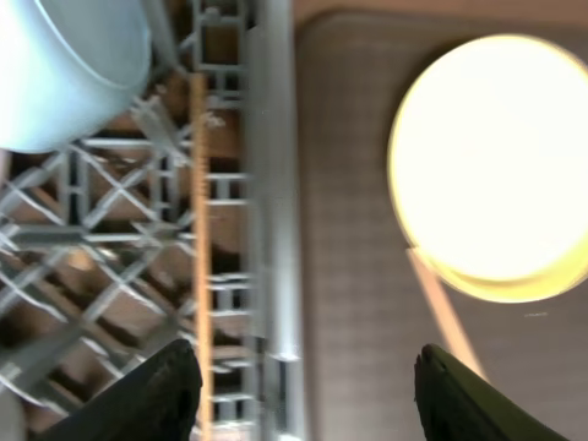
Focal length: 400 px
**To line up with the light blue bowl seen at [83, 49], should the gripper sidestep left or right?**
left

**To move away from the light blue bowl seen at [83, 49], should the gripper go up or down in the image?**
down

